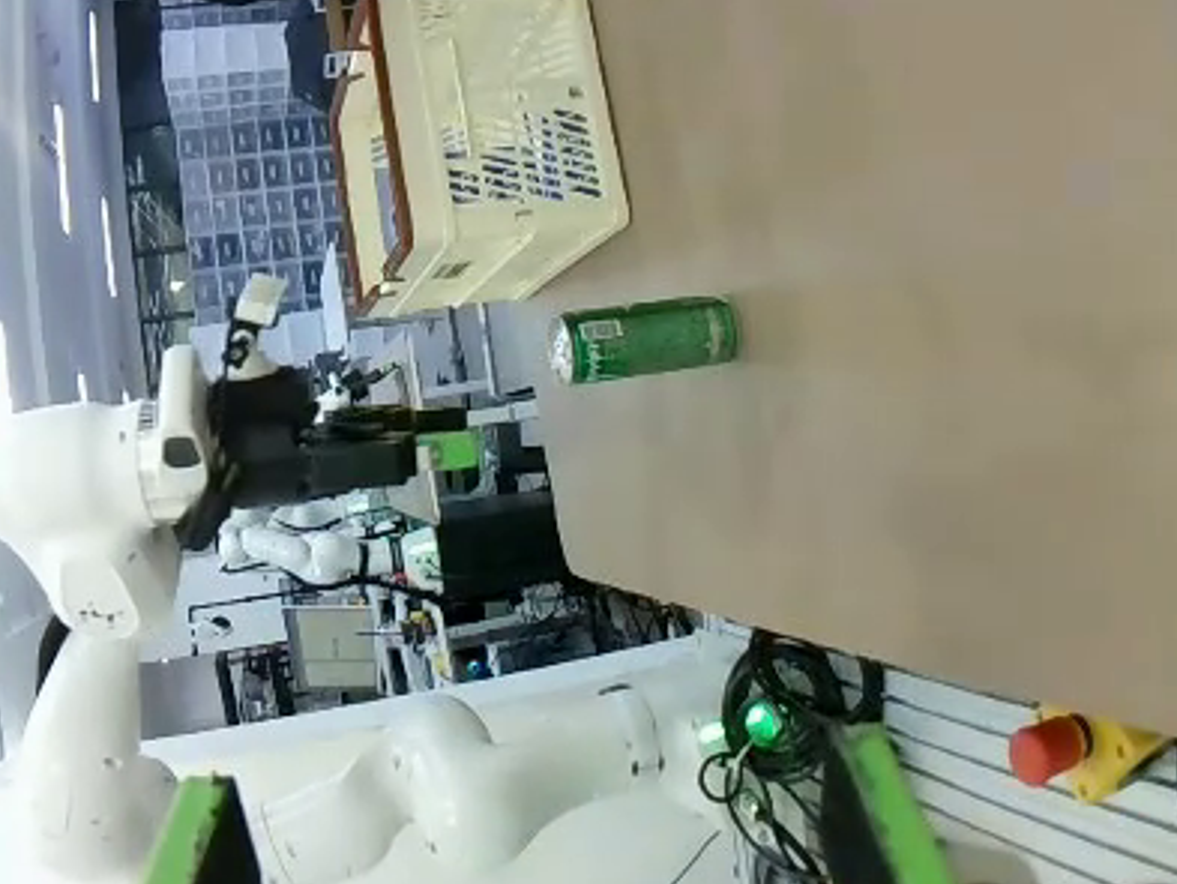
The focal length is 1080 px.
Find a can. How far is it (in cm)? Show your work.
Position in the image: (642, 340)
Endpoints: (553, 352), (736, 326)
Apparent size = √((736 - 553)² + (352 - 326)²) = 185 px
Actual size ≈ 14.0 cm
Depth = focal length · actual size / apparent size = 1080 · 14.0 / 185 = 81.7 cm
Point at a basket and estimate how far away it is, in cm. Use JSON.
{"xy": [480, 130], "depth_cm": 93.8}
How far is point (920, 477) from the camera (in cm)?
59.2
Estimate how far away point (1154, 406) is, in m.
0.414
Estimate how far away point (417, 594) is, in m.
3.068
